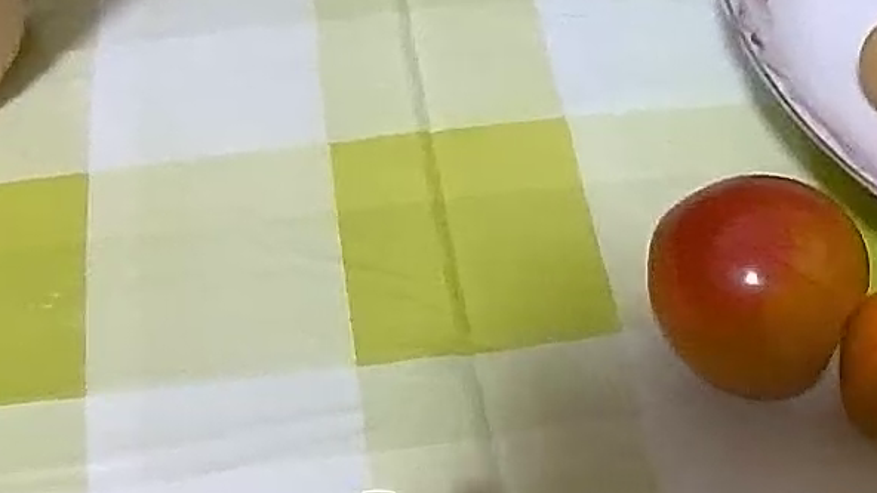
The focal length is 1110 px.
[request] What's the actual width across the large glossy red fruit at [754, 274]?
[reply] roughly 4 centimeters
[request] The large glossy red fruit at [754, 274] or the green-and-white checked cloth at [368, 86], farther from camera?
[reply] the green-and-white checked cloth
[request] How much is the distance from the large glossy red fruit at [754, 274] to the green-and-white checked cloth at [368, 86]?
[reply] roughly 11 centimeters
